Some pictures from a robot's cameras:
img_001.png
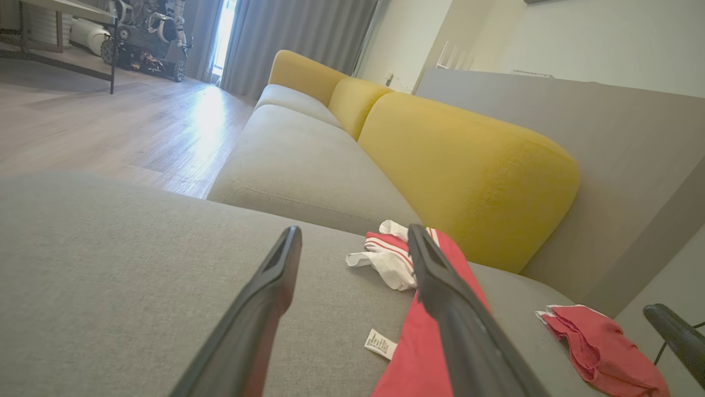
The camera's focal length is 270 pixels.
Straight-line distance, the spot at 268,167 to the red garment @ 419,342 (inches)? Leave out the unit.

20.3

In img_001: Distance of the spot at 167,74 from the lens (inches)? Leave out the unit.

101.9

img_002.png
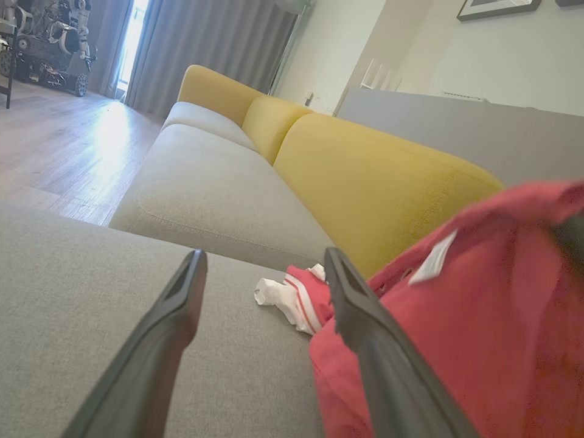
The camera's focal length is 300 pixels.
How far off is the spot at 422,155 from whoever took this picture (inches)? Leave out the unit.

31.1

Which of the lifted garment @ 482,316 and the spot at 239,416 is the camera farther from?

spot at 239,416

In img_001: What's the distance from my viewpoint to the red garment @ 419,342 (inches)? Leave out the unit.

10.7

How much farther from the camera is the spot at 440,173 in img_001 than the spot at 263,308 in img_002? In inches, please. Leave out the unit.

18.3

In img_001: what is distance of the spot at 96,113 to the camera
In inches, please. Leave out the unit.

52.8

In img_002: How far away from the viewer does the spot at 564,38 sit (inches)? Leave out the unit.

42.9

